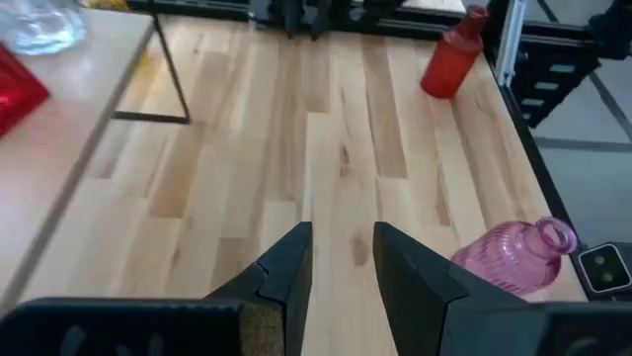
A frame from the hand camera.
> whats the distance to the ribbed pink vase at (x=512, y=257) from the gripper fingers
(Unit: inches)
About 8.5 in from the ribbed pink vase at (x=512, y=257).
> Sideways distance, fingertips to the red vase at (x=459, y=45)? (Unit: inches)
7.2 in to the right, more or less.
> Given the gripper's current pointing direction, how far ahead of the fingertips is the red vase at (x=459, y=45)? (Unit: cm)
37.7 cm more.
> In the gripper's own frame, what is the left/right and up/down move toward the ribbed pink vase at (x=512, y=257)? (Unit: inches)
The alignment correction needed for the ribbed pink vase at (x=512, y=257) in the gripper's frame is 5.8 in to the right and 3.7 in down.
